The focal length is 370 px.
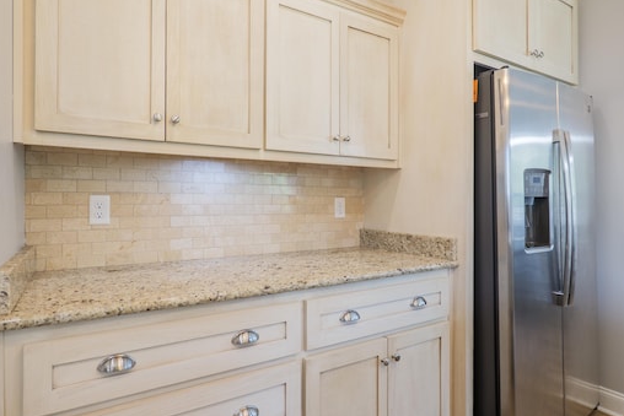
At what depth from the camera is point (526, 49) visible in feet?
6.54

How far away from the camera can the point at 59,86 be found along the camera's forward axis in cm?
117

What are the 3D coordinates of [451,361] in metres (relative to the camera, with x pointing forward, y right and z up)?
(1.83, 0.66, -0.74)

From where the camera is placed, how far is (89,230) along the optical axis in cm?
149

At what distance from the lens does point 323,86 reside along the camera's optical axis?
1791 millimetres

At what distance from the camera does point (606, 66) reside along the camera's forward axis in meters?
2.30

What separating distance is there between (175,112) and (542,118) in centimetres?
171

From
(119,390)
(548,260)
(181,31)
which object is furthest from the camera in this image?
(548,260)

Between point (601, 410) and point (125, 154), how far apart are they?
3.02 m

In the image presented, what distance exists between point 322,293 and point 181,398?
59cm

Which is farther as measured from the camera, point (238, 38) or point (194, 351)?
point (238, 38)

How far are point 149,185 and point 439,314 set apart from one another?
1475mm

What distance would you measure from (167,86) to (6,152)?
1.88 ft

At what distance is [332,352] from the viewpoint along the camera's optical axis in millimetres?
1424

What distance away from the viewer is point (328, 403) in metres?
1.42

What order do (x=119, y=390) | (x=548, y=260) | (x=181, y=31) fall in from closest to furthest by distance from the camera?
(x=119, y=390)
(x=181, y=31)
(x=548, y=260)

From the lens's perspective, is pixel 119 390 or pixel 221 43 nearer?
pixel 119 390

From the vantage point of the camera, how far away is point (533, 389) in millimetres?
1814

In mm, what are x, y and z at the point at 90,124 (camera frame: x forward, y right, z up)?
(1234, -779, 293)

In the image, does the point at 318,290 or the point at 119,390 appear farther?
the point at 318,290

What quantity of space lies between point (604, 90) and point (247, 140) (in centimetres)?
220

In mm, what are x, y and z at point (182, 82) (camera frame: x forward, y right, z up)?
(1409, -514, 495)

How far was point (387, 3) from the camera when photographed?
2.15 metres
